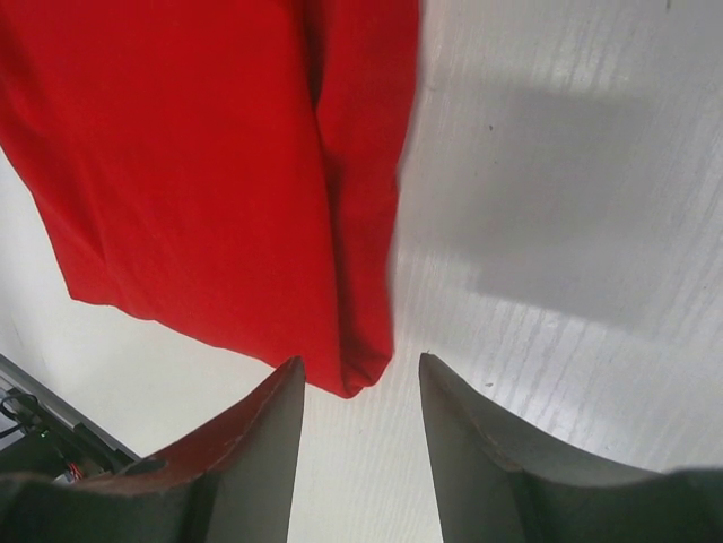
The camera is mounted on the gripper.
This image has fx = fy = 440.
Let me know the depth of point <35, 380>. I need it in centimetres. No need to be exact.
50cm
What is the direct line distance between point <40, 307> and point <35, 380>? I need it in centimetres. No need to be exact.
14cm
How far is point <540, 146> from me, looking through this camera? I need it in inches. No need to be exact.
5in
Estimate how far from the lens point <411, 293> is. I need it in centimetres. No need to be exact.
17cm
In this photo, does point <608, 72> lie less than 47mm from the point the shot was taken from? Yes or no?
No
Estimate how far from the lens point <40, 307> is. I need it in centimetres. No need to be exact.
42cm
